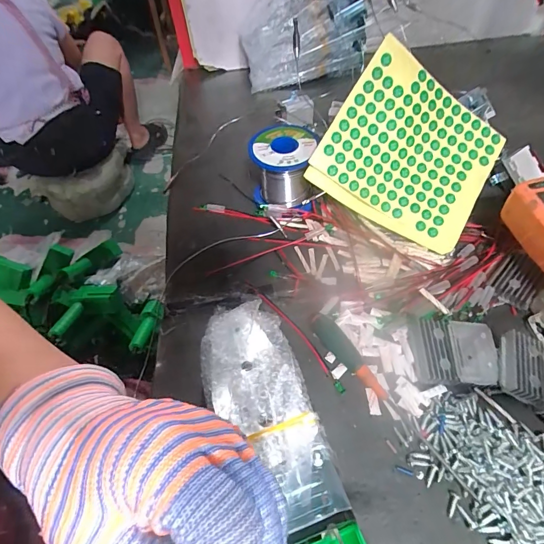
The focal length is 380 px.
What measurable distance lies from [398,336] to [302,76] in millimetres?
400

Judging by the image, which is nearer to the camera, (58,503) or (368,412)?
(58,503)

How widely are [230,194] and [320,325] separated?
18.9 cm

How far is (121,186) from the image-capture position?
1628 mm

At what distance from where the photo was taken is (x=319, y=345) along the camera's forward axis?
295 millimetres

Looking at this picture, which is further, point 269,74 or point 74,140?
point 74,140

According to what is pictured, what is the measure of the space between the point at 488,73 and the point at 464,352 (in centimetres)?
45.4

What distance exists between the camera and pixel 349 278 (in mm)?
334

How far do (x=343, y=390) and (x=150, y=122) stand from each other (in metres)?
1.995

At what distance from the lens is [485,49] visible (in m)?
0.563

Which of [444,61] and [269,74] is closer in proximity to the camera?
[269,74]

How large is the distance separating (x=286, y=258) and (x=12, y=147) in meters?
1.503

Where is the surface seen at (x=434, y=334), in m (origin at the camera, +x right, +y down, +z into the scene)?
(0.122, 0.047, 0.282)

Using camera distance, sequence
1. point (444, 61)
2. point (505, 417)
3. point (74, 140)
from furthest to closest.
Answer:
point (74, 140)
point (444, 61)
point (505, 417)

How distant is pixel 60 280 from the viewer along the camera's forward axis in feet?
3.125

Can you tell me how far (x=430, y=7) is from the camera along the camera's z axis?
52.8 centimetres

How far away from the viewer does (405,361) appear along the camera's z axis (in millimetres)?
284

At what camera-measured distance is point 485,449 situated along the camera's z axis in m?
0.242

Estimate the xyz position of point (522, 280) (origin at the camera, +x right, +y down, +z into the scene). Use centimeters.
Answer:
(20.3, 0.7, 30.5)

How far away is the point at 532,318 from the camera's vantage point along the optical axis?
0.967 ft

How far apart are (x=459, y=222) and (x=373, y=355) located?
154 millimetres

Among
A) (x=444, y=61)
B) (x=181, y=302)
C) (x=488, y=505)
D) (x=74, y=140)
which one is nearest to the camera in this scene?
(x=488, y=505)

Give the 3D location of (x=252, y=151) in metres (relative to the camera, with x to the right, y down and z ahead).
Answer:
(-0.019, -0.114, 0.354)
